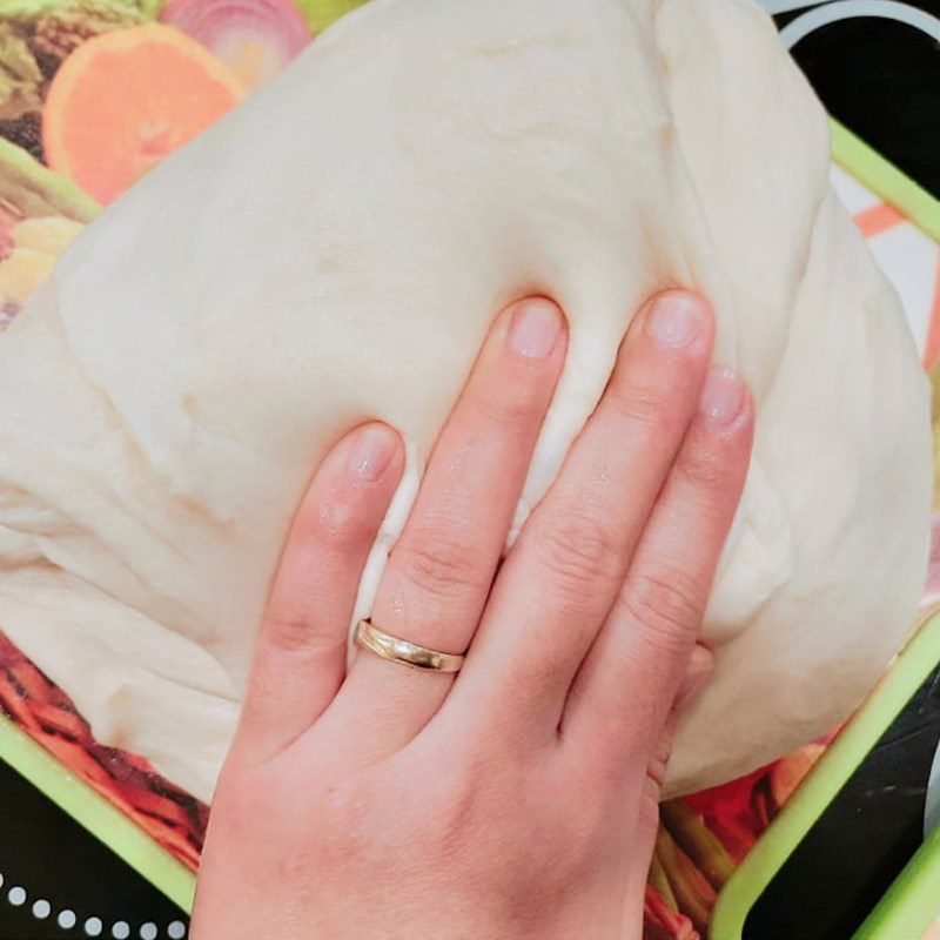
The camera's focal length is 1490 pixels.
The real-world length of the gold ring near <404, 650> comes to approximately 1.9 cm.
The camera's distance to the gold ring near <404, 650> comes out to 26.4 cm.
